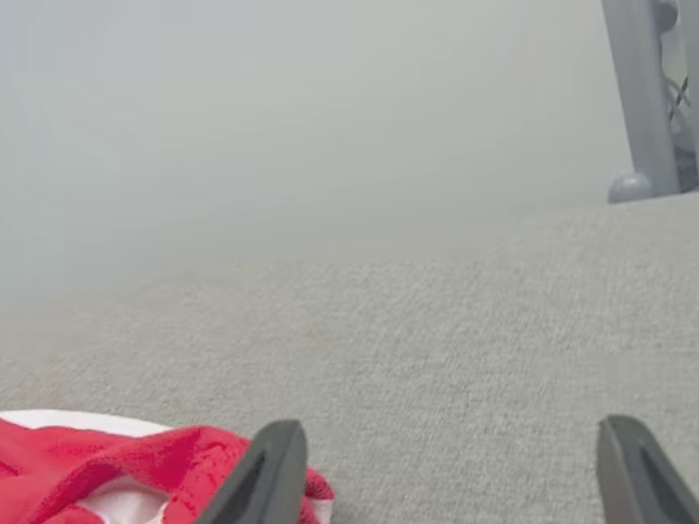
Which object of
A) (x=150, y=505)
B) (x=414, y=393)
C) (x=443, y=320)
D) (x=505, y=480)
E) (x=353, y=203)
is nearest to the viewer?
(x=150, y=505)

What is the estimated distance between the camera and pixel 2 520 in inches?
8.07

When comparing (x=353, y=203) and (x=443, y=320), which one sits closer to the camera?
(x=443, y=320)

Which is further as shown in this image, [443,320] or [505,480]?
[443,320]

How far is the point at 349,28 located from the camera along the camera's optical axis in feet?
2.160

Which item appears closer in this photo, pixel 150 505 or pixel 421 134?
pixel 150 505

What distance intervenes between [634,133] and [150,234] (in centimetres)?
54.5

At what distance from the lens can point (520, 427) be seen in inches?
9.02

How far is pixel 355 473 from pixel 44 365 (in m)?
0.262

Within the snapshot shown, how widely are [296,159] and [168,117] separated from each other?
0.138 metres

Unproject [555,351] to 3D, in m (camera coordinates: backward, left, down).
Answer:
(-0.257, -0.075, 0.032)

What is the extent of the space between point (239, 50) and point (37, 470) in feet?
1.707

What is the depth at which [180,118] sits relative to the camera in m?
0.776

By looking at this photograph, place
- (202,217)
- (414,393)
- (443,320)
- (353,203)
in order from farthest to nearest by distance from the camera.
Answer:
(202,217) → (353,203) → (443,320) → (414,393)

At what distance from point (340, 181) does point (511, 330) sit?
48.0cm

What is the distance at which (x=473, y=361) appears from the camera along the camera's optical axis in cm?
27.2

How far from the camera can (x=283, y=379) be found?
31.4cm

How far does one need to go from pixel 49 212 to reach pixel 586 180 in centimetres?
62.9

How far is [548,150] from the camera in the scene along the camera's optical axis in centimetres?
64.6

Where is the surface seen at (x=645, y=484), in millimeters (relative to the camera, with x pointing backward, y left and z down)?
(-83, -36, 27)

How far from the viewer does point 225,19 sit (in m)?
0.700

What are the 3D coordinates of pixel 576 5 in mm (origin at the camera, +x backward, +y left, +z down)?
(-577, -176, -198)

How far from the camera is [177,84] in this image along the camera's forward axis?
75.6cm
